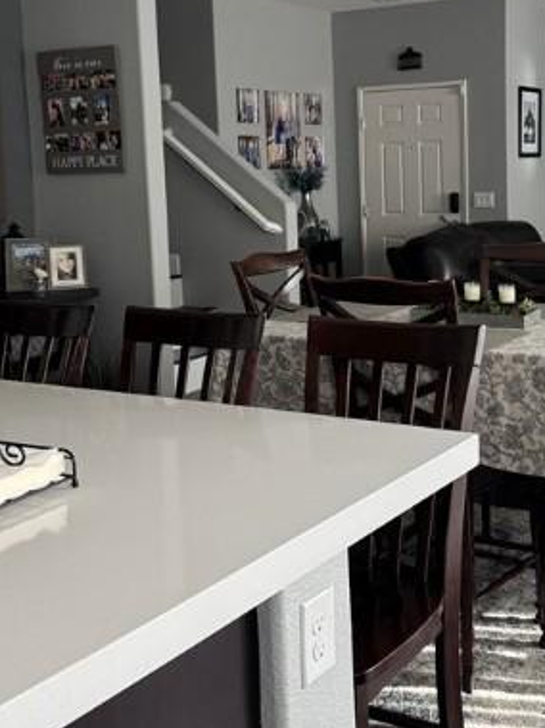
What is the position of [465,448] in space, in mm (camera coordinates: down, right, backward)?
(141, 326, -1771)

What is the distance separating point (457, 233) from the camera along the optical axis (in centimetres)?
772

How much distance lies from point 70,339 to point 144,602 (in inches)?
60.5

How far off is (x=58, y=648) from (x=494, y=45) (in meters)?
7.71

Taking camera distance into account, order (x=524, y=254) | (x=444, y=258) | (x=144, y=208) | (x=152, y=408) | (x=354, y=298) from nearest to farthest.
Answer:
(x=152, y=408), (x=354, y=298), (x=524, y=254), (x=144, y=208), (x=444, y=258)

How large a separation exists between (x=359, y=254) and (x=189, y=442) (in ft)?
24.5

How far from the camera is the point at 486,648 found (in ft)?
10.4

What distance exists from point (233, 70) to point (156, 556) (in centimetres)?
677

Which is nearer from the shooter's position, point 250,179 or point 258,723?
point 258,723

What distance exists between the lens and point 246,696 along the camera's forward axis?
1.52 meters

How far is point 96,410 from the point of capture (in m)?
2.18

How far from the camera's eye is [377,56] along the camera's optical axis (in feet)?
28.4

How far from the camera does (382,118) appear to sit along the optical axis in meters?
8.75

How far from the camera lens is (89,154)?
5074 mm

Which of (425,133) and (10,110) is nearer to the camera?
(10,110)

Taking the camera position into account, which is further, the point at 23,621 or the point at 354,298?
the point at 354,298

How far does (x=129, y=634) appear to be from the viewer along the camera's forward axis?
3.71 feet

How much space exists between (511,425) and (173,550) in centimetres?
179

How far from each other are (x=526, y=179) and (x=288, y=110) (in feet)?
6.85

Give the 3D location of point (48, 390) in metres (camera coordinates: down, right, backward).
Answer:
(0.05, -0.49, -2.39)

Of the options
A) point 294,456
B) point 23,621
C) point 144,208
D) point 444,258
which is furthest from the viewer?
point 444,258

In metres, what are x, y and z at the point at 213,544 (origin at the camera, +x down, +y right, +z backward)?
(0.23, -0.07, -1.38)

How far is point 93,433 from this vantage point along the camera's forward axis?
2.00 meters
